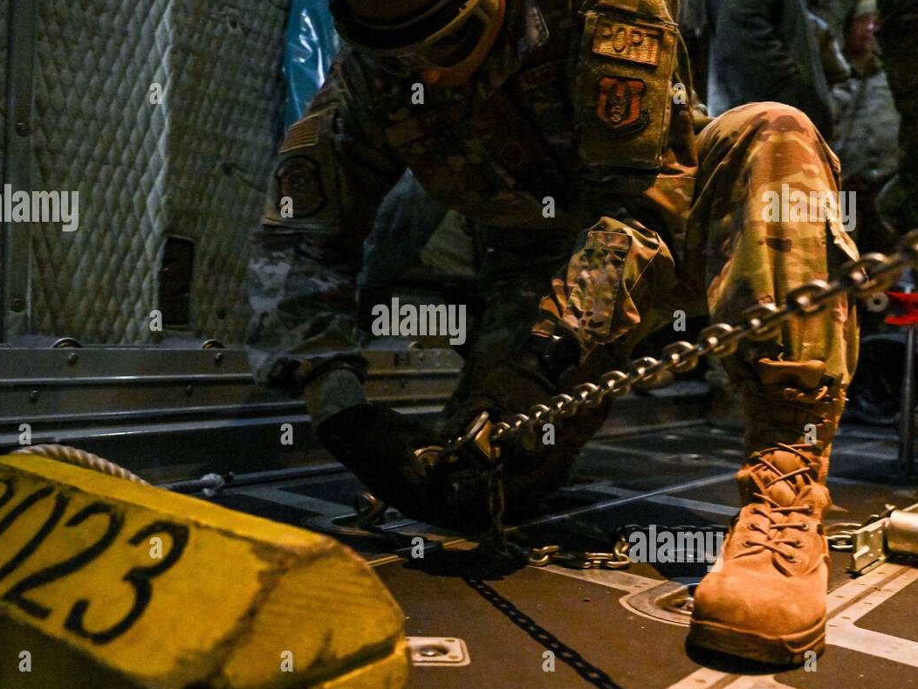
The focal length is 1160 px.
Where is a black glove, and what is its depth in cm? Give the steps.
Pixel: (386, 456)
Opposite edges: (339, 412), (445, 514)
Size in the image = √((445 - 339)² + (514 - 412)²) = 147 px
Physical size ≈ 15.3 cm
Depth = focal length · physical size / size in the image = 1160 · 15.3 / 147 = 120.7 cm
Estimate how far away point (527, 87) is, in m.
1.24
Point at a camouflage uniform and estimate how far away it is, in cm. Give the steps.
Pixel: (569, 152)
Opposite edges: (264, 216), (827, 148)
Size in the image = √((827 - 264)² + (216 - 148)²) = 567 px
Physical size ≈ 58.5 cm
Depth = focal length · physical size / size in the image = 1160 · 58.5 / 567 = 119.7 cm
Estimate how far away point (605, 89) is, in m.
1.12
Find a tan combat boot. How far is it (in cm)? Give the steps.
Pixel: (775, 526)
Opposite edges: (755, 659), (800, 364)
Size in the image = √((800 - 755)² + (659 - 364)²) = 298 px
Physical size ≈ 25.6 cm
Depth = focal length · physical size / size in the image = 1160 · 25.6 / 298 = 99.7 cm
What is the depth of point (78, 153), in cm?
158.0
